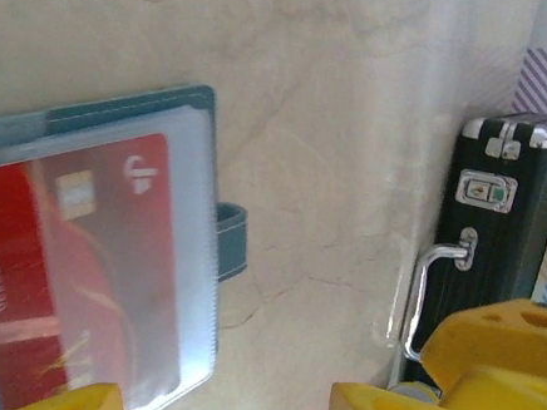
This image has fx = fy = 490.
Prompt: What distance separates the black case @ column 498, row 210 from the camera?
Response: Around 39.0cm.

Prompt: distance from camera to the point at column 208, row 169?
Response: Around 14.8cm.

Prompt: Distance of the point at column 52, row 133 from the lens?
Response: Around 11.1cm.

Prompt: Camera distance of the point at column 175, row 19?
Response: Around 14.0cm.

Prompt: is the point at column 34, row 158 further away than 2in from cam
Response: Yep.

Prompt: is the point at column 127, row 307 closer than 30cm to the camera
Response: Yep.

